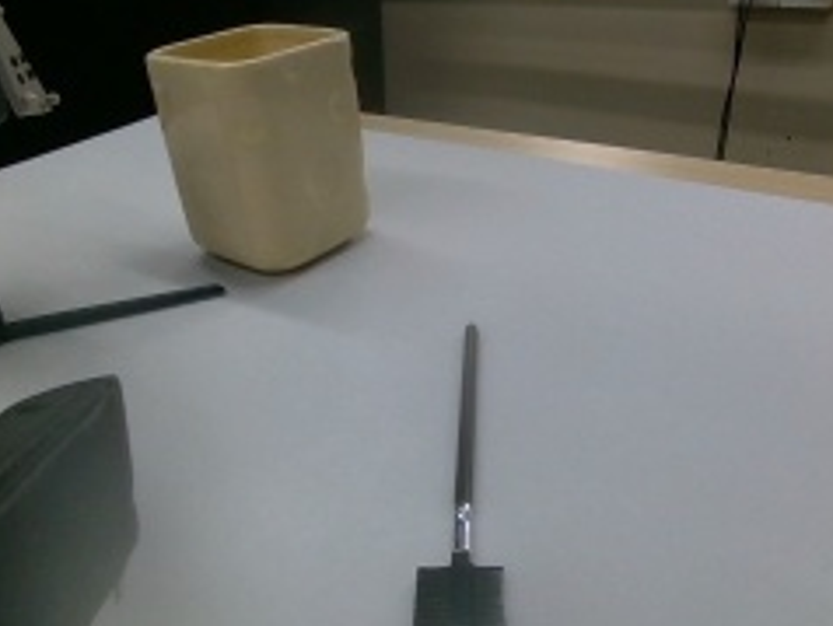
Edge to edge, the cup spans 9.8 cm.
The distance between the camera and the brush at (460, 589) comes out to 21.7 cm.
